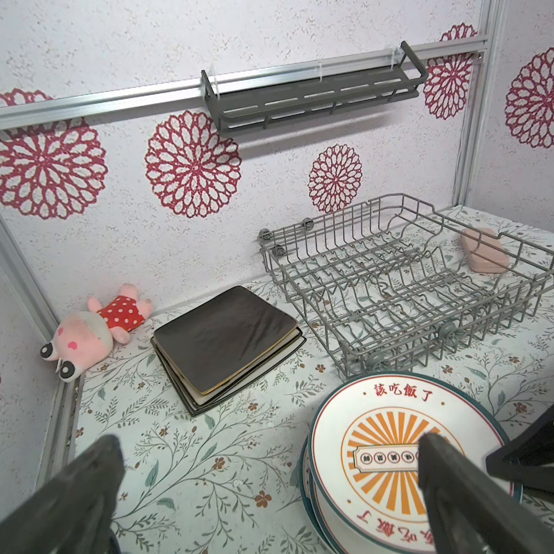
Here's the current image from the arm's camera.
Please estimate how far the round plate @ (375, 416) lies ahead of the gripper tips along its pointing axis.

Estimated 17.7cm.

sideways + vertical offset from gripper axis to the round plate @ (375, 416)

Move 11.6cm to the right and 19.7cm down.

